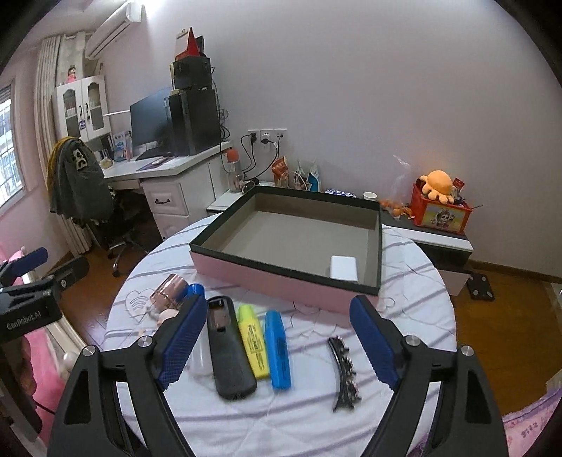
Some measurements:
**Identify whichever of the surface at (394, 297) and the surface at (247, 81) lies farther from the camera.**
the surface at (247, 81)

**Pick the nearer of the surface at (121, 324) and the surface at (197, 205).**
the surface at (121, 324)

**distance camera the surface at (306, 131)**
approximately 1092 millimetres

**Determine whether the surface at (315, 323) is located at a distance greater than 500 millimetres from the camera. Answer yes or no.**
no

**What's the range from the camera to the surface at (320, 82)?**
approximately 903 millimetres

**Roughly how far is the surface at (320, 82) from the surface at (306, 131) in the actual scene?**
approximately 301 millimetres

